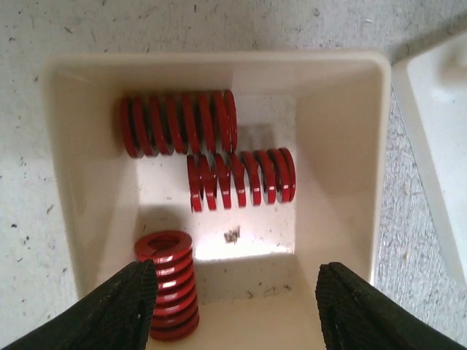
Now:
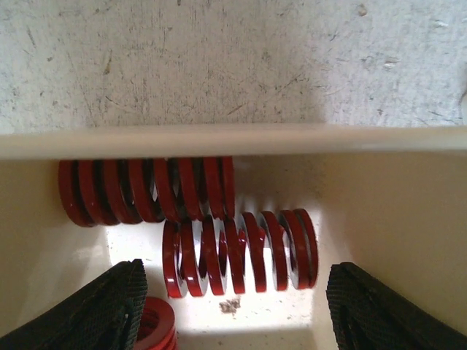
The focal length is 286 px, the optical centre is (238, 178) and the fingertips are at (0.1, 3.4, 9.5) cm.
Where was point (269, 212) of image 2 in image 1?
[262, 150]
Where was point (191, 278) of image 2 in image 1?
[209, 194]
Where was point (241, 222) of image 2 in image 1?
[242, 157]
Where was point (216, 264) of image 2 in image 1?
[226, 185]
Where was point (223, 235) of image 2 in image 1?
[230, 165]
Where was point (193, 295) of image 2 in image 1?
[210, 209]
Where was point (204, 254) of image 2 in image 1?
[217, 178]
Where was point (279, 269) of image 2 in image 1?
[269, 191]
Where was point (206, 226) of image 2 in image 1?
[217, 157]
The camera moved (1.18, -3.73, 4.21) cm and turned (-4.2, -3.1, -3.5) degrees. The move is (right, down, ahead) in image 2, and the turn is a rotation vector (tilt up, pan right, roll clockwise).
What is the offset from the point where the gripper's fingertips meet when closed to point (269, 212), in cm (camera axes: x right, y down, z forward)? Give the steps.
Match in image 1: (262, 150)
Lens distortion: small
Corrected for the turn = (262, 150) rotated by (4.2, 3.1, 3.5) degrees = (280, 130)
Shift in y = 130 − 212 = -82 px
Pixels from centre = 130 − 178 = -48 px
Depth = (focal length × move down − pixels from centre × move ahead) / shift = (286 × (-3.73) − (-48) × 4.21) / (-82) = (-1066.78 − (-202.08)) / (-82) = -864.7 / (-82) = 10.5 cm
Right of the camera = (x − centre x) × depth / focal length = (269 − 238) × 10.5 / 286 = 1.1 cm
Down from the camera = (y − centre y) × depth / focal length = (212 − 178) × 10.5 / 286 = 1.2 cm
Offset = (right, down, depth) − fingertips = (1.1, 1.2, 10.5) − (0.1, 3.4, 9.5) = (1.0, -2.2, 1.0) cm
Between the fingers? no
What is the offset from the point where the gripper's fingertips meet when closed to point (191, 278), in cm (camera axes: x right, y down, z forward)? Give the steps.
Match in image 1: (209, 194)
Lens distortion: small
Corrected for the turn = (209, 194) rotated by (4.2, 3.1, 3.5) degrees = (224, 172)
Shift in y = 172 − 278 = -106 px
Pixels from centre = 172 − 178 = -6 px
Depth = (focal length × move down − pixels from centre × move ahead) / shift = (286 × (-3.73) − (-6) × 4.21) / (-106) = (-1066.78 − (-25.26)) / (-106) = -1041.52 / (-106) = 9.8 cm
Right of the camera = (x − centre x) × depth / focal length = (191 − 238) × 9.8 / 286 = -1.6 cm
Down from the camera = (y − centre y) × depth / focal length = (278 − 178) × 9.8 / 286 = 3.4 cm
Offset = (right, down, depth) − fingertips = (-1.6, 3.4, 9.8) − (0.1, 3.4, 9.5) = (-1.7, 0.0, 0.3) cm
Between the fingers? yes
